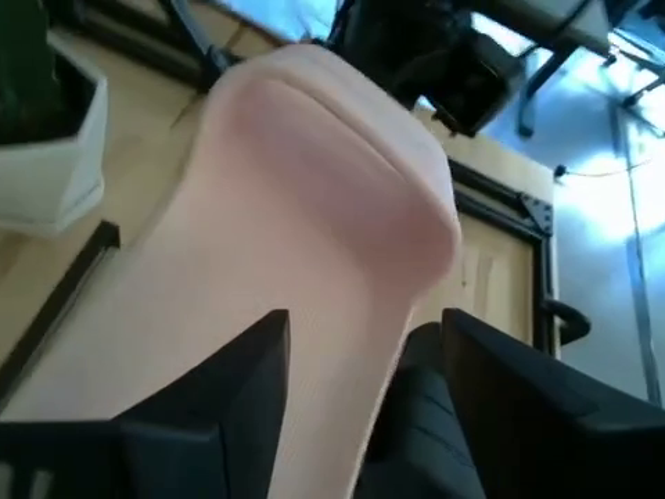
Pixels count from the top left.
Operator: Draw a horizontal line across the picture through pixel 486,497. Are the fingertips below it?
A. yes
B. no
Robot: B
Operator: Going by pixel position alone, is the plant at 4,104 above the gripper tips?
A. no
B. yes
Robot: B
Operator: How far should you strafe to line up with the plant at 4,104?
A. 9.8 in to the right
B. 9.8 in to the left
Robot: B
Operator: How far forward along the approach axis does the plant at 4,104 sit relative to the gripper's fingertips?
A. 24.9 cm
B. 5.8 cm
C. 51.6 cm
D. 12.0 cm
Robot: A
